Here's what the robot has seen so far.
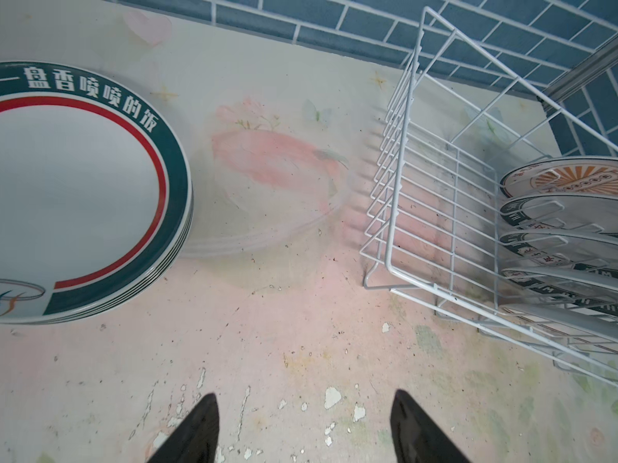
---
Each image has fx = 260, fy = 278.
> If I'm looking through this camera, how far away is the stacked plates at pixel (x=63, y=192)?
I'd say 22.0 cm.
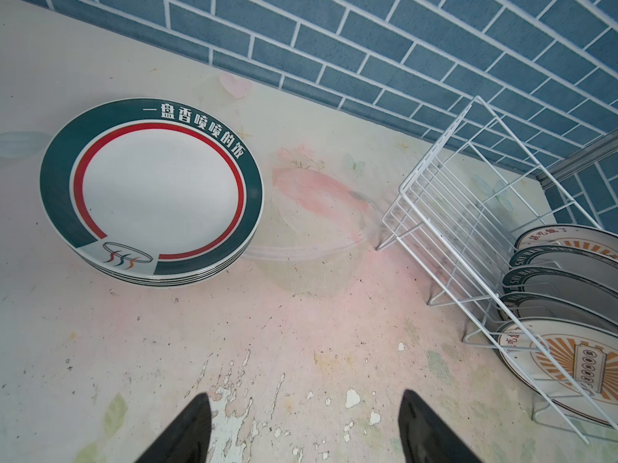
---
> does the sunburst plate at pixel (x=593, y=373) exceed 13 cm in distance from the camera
Yes
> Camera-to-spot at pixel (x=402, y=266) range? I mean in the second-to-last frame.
Depth: 34.9 cm.
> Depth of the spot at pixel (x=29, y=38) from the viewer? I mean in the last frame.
34.1 cm.
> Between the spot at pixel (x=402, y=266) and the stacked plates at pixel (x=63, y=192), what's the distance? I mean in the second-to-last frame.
approx 36.7 cm
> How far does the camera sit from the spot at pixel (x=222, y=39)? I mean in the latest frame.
The camera is 43.6 cm from the spot at pixel (x=222, y=39).
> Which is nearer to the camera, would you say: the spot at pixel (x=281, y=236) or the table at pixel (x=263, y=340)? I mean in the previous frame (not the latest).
The table at pixel (x=263, y=340) is closer.
